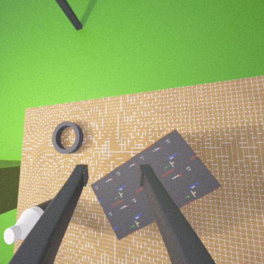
The distance separating the roll of tape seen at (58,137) from the fingertips is 14.2 inches.
The distance separating the bottle from the fingertips is 11.8 inches.
